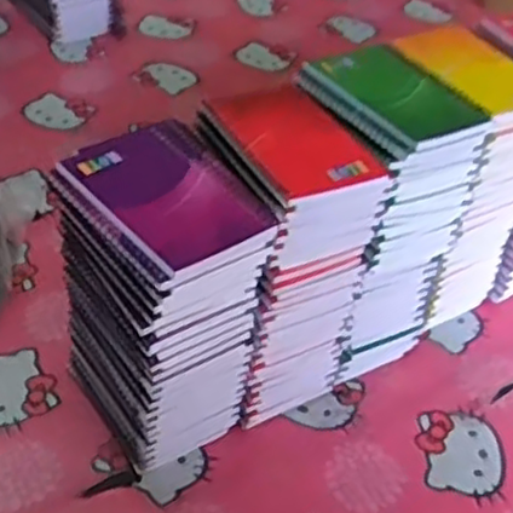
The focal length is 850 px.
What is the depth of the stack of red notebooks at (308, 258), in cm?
67.9
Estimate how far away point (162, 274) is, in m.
0.576
